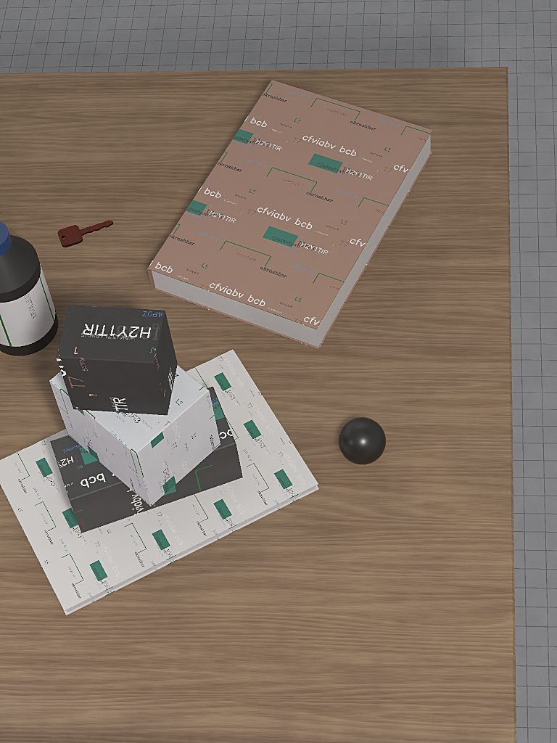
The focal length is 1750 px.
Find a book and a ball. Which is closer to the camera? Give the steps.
Book: at (292, 213), depth: about 159.6 cm
Ball: at (362, 440), depth: about 144.8 cm
Depths: 144.8 < 159.6
Closer to the camera: ball
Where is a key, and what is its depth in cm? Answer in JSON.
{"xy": [77, 234], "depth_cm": 164.1}
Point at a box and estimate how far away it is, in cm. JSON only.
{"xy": [117, 359], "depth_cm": 129.2}
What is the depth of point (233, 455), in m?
1.437
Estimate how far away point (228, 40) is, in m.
3.000
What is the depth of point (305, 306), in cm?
153.6
